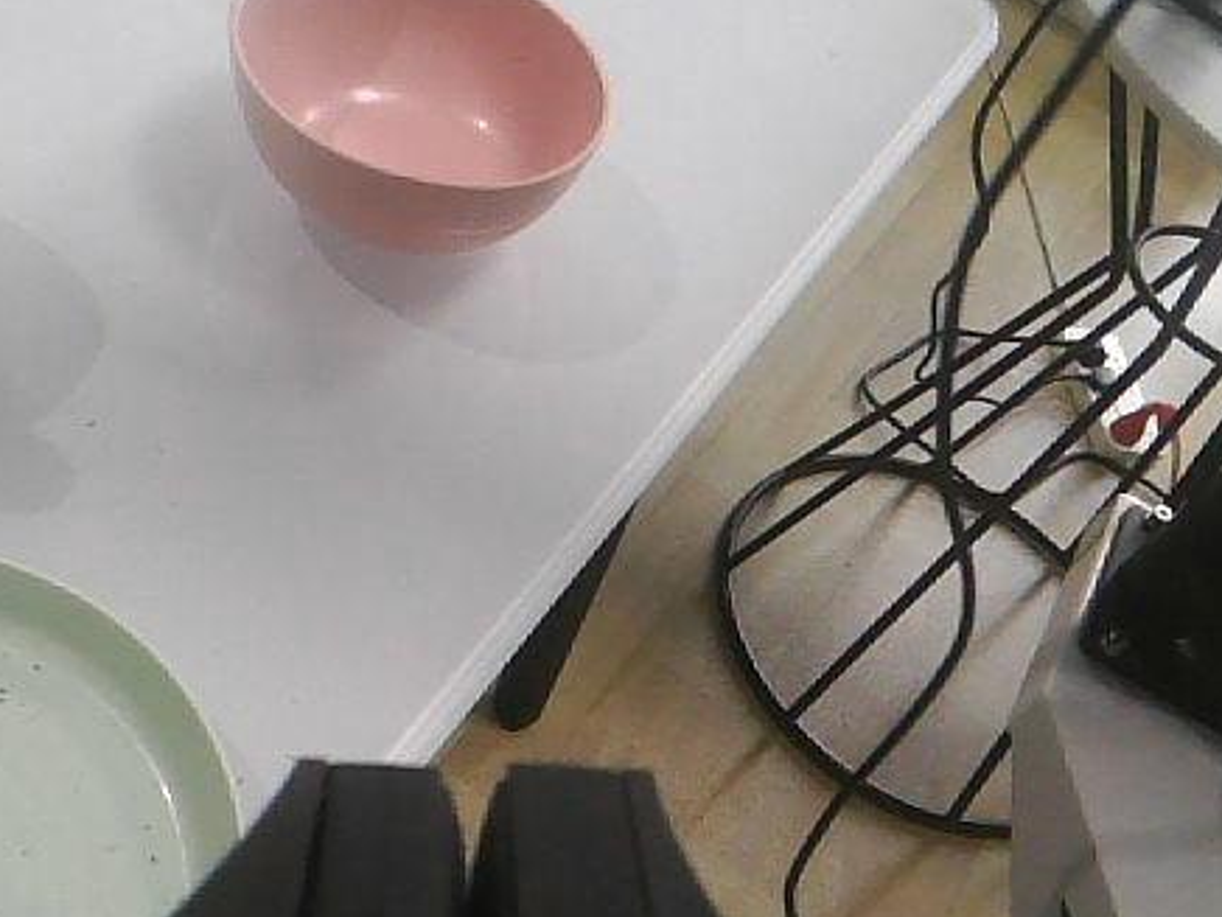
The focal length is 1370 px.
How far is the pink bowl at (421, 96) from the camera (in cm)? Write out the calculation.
Physical size ≈ 13.1 cm
Edges: (239, 98), (603, 98)
Size in the image = 603 − 239 = 364 px
Depth = focal length × physical size ÷ size in the image = 1370 × 13.1 ÷ 364 = 49.3 cm
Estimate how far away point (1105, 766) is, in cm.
44.3
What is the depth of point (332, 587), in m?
0.412
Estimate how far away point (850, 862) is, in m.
1.326
